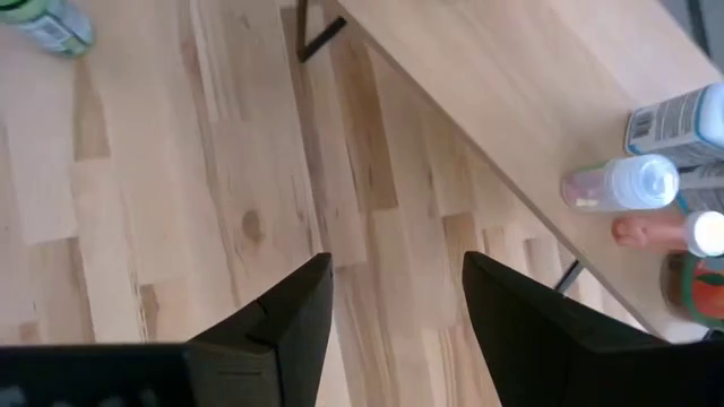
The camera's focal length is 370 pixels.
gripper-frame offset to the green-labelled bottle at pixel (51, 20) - Left: 0.272 m, up: 0.091 m, forward: 0.236 m.
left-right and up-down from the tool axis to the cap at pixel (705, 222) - Right: 0.185 m, down: 0.029 m.
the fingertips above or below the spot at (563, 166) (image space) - Below.
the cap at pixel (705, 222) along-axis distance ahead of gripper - 0.101 m.
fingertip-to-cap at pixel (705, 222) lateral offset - Right: 0.185 m.
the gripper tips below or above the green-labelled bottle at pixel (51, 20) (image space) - Below.
